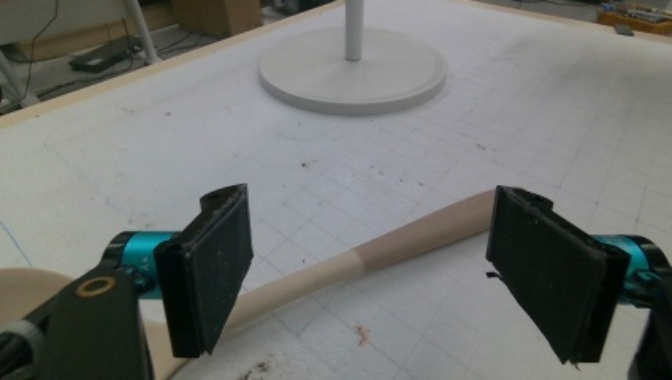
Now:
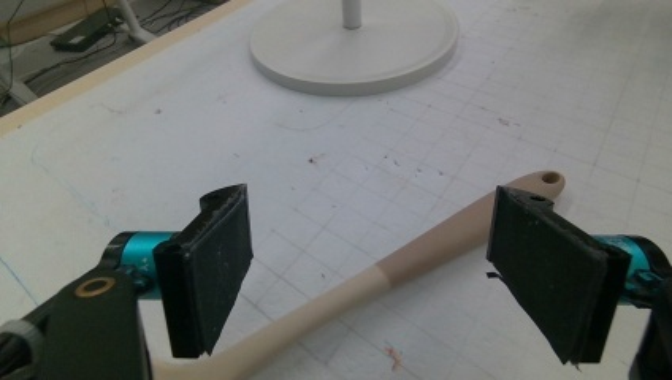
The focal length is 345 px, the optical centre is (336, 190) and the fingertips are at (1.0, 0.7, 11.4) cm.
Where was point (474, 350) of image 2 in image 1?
[437, 333]
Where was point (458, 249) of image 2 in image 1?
[430, 245]
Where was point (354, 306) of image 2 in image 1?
[329, 284]
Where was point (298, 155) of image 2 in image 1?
[292, 160]
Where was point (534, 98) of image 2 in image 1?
[510, 130]
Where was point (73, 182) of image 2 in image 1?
[81, 166]
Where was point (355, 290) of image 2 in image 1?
[331, 269]
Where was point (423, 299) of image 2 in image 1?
[394, 286]
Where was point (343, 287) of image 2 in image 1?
[318, 265]
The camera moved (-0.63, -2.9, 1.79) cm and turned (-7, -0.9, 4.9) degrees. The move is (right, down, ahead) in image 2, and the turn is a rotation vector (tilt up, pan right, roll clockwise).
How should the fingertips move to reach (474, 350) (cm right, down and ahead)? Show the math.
Match in image 1: (437, 333)
Lens distortion: small
Corrected for the turn = (437, 333) rotated by (7, 0.9, -4.9) degrees = (448, 277)
Disparity in y = 277 - 350 = -73 px
Pixels from centre = 277 - 190 = 87 px
Depth = (focal length · move down - pixels from centre · move ahead) / disparity = (345 · (-2.9) - 87 · 1.79) / (-73) = (-1000.5 - 155.73) / (-73) = -1156.23 / (-73) = 15.8 cm
Right of the camera = (x - centre x) · depth / focal length = (474 - 336) · 15.8 / 345 = 6.3 cm
Down from the camera = (y - centre y) · depth / focal length = (350 - 190) · 15.8 / 345 = 7.3 cm
From the fingertips = (right, down, depth) - fingertips = (6.3, 7.3, 15.8) - (1.0, 0.7, 11.4) = (5.3, 6.6, 4.4) cm
If I closed now, would that point be between the fingertips? no
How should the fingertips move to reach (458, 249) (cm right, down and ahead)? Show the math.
Match in image 1: (430, 245)
Lens distortion: small
Corrected for the turn = (430, 245) rotated by (7, 0.9, -4.9) degrees = (437, 194)
Disparity in y = 194 - 249 = -55 px
Pixels from centre = 194 - 190 = 4 px
Depth = (focal length · move down - pixels from centre · move ahead) / disparity = (345 · (-2.9) - 4 · 1.79) / (-55) = (-1000.5 - 7.16) / (-55) = -1007.66 / (-55) = 18.3 cm
Right of the camera = (x - centre x) · depth / focal length = (458 - 336) · 18.3 / 345 = 6.5 cm
Down from the camera = (y - centre y) · depth / focal length = (249 - 190) · 18.3 / 345 = 3.1 cm
From the fingertips = (right, down, depth) - fingertips = (6.5, 3.1, 18.3) - (1.0, 0.7, 11.4) = (5.5, 2.4, 6.9) cm
If I closed now, would that point be between the fingertips? no
